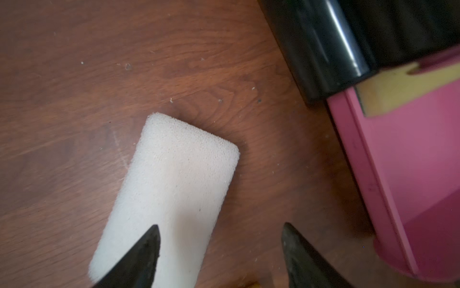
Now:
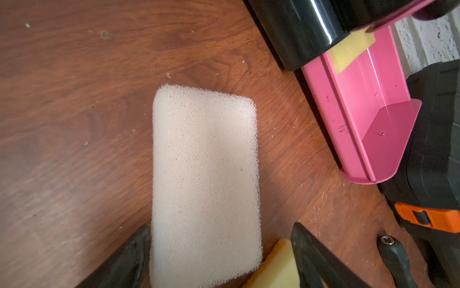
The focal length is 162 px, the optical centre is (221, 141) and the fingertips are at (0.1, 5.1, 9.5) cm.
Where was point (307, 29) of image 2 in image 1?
[327, 61]
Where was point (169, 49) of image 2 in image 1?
[177, 76]
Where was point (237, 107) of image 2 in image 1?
[218, 150]
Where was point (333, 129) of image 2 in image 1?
[361, 183]
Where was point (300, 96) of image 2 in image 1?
[326, 131]
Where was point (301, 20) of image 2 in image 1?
[322, 52]
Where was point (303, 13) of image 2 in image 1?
[325, 45]
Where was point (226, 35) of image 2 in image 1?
[238, 60]
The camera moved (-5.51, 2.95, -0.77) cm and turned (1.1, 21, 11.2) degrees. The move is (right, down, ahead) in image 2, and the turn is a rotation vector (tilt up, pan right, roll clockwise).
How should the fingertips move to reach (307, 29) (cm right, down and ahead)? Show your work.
Match in image 1: (327, 61)
Lens distortion: small
With the camera's turn undone = (327, 61) rotated by (-1.1, -21, -11.2) degrees = (242, 64)
Shift in x = 242 − 307 = -65 px
Pixels from centre = 242 − 221 = 21 px
Depth = (focal length × move right − pixels from centre × move ahead) ÷ shift = (162 × (-5.51) − 21 × (-0.77)) ÷ (-65) = (-892.62 − (-16.17)) ÷ (-65) = -876.45 ÷ (-65) = 13.5 cm
Right of the camera ≈ 7.2 cm
Down from the camera ≈ -8.7 cm
From the fingertips = (right, down, depth) − fingertips = (7.2, -8.7, 13.5) − (0.1, 5.1, 9.5) = (7.1, -13.8, 4.0) cm
Between the fingers? no
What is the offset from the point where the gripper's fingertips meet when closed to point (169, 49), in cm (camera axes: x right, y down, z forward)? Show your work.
Match in image 1: (177, 76)
Lens distortion: small
With the camera's turn undone = (177, 76) rotated by (-1.1, -21, -11.2) degrees = (88, 85)
Shift in x = 88 − 169 = -81 px
Pixels from centre = 88 − 221 = -133 px
Depth = (focal length × move right − pixels from centre × move ahead) ÷ shift = (162 × (-5.51) − (-133) × (-0.77)) ÷ (-81) = (-892.62 − 102.41) ÷ (-81) = -995.03 ÷ (-81) = 12.3 cm
Right of the camera ≈ -4.0 cm
Down from the camera ≈ -6.5 cm
From the fingertips = (right, down, depth) − fingertips = (-4.0, -6.5, 12.3) − (0.1, 5.1, 9.5) = (-4.1, -11.6, 2.8) cm
Between the fingers? no
